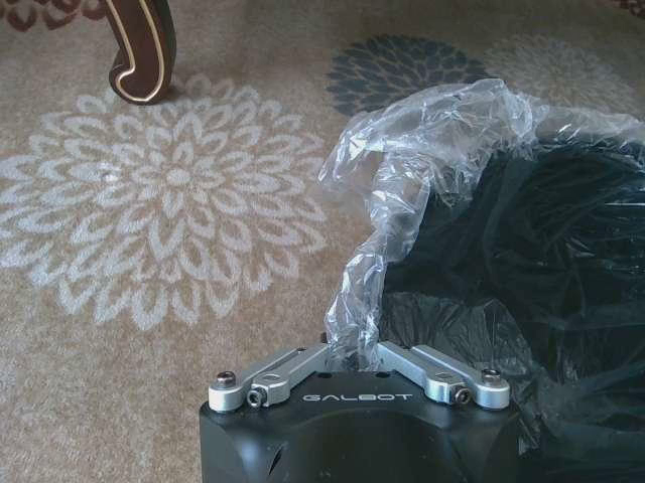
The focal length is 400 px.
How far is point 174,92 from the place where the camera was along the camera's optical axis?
63.8cm

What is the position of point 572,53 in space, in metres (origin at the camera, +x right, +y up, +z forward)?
(0.566, 0.440, 0.901)

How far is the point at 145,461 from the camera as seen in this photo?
0.382 metres

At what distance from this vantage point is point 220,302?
474 millimetres

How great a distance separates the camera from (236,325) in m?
0.464

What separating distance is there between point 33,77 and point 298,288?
1.736 feet

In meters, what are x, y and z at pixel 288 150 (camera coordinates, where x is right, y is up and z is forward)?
(-0.056, 0.148, 0.614)

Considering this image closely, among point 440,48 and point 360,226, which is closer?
point 360,226

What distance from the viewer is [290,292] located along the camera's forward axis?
19.52 inches

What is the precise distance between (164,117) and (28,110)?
0.188 m

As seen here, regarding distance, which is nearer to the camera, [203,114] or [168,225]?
[168,225]

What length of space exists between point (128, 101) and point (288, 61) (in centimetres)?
28.6

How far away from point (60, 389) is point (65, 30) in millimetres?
604

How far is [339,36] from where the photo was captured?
788 mm

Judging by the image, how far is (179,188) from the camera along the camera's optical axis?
54.7cm

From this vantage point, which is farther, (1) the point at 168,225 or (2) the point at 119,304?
(1) the point at 168,225

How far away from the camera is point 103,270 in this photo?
471mm
